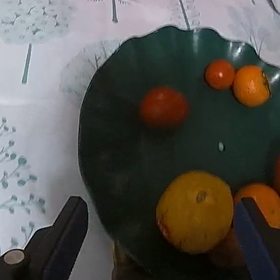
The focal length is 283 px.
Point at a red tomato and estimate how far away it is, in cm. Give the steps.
Pixel: (163, 106)
Edges: (139, 109), (187, 104)
Size in pixels = √((187 − 139)² + (109 − 104)²) = 48 px
Real size ≈ 3.7 cm
Distance = focal length × real size / size in pixels = 283 × 3.7 / 48 = 21.8 cm
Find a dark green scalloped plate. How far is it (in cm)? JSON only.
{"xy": [112, 141], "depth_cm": 20.3}
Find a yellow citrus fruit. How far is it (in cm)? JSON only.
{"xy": [195, 211], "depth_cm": 16.4}
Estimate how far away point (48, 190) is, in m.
0.19
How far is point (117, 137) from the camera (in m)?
0.21
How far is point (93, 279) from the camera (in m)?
0.17
